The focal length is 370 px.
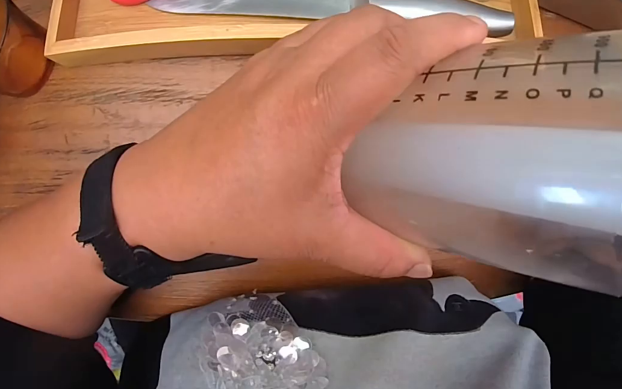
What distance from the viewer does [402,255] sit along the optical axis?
143mm

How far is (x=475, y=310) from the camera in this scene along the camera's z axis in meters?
0.20

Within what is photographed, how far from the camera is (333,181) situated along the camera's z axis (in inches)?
5.49

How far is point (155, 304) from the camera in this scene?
0.863 feet

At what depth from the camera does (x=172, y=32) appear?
0.21m

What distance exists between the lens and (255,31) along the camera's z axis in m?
0.21

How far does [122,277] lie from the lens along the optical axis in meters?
0.16

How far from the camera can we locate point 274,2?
232mm

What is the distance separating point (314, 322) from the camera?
8.00 inches
